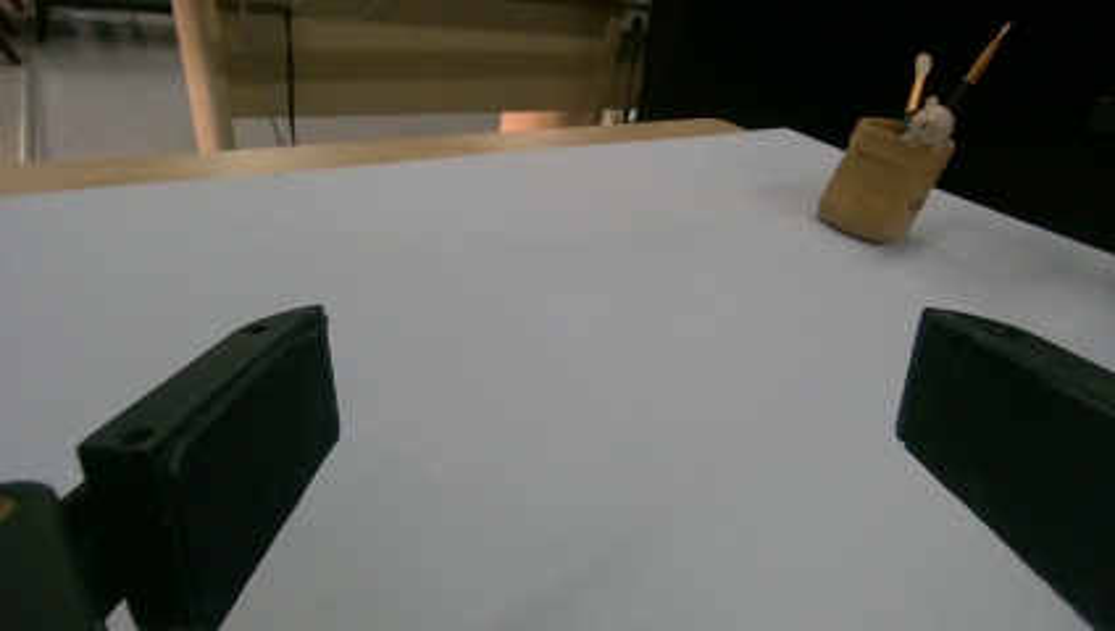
how wide the tan bag-shaped holder located at x=884, y=177 is? Round it. Close to 3 inches.
What's the z-distance of the tan bag-shaped holder located at x=884, y=177 from the camera? Round it. 16 inches or so.
